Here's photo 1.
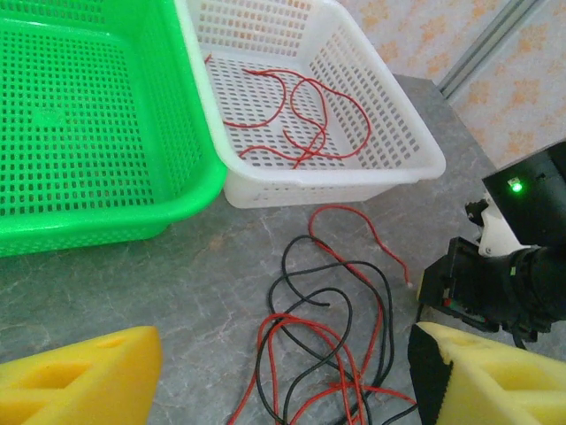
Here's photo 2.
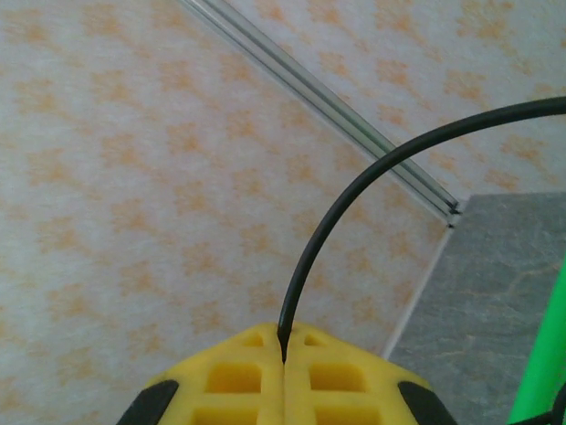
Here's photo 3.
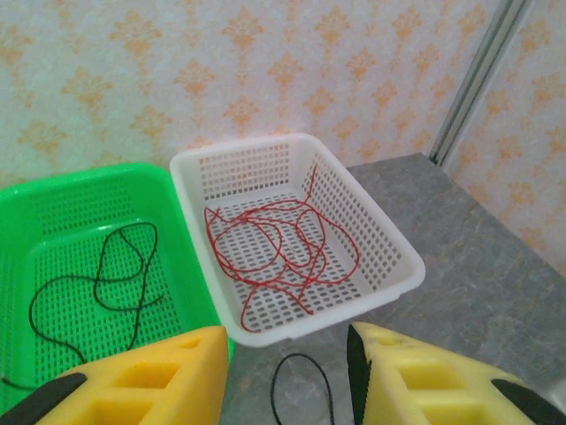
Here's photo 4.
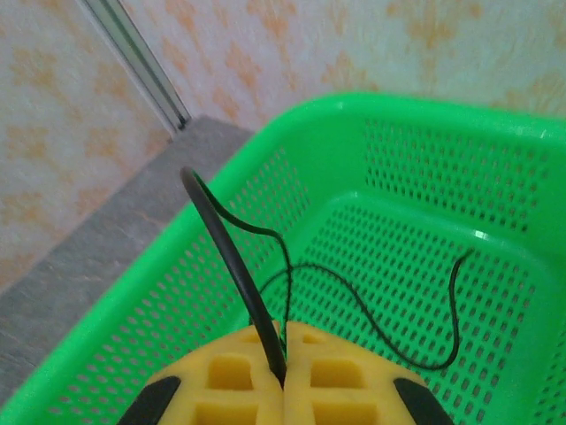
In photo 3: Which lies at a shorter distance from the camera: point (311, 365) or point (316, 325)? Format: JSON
{"result": "point (316, 325)"}

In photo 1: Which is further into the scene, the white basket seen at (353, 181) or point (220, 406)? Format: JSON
{"result": "white basket seen at (353, 181)"}

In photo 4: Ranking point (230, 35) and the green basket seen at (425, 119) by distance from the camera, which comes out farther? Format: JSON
{"result": "point (230, 35)"}

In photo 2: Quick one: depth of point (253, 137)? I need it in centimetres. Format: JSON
{"result_cm": 58.2}

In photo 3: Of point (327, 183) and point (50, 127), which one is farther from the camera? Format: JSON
{"result": "point (327, 183)"}

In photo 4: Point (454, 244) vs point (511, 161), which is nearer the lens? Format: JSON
{"result": "point (511, 161)"}

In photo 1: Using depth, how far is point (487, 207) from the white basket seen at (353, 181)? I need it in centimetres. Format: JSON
{"result_cm": 15.0}

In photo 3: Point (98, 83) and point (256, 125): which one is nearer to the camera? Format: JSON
{"result": "point (98, 83)"}

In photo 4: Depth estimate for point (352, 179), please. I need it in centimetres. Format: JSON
{"result_cm": 32.4}

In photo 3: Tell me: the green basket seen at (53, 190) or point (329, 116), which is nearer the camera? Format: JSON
{"result": "green basket seen at (53, 190)"}

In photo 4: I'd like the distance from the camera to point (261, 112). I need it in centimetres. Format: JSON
{"result_cm": 42.5}

